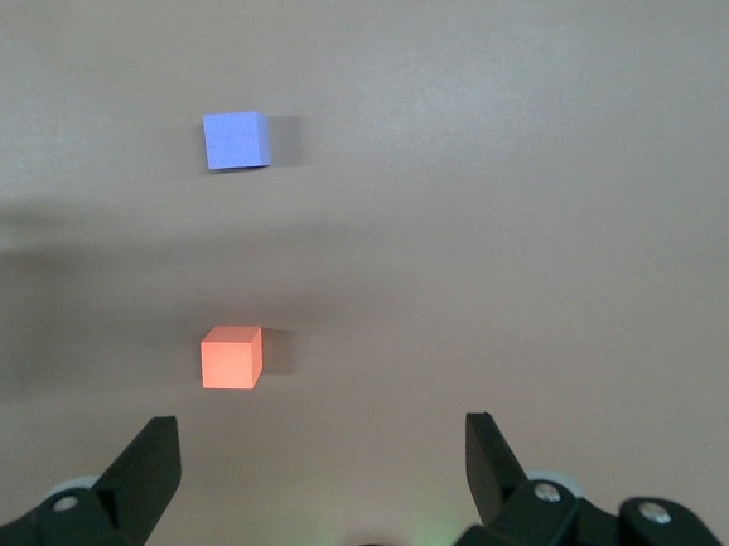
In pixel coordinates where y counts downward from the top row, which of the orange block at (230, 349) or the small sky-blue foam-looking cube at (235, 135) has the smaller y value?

the small sky-blue foam-looking cube

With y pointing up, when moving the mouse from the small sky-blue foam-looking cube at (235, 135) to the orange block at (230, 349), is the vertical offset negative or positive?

negative

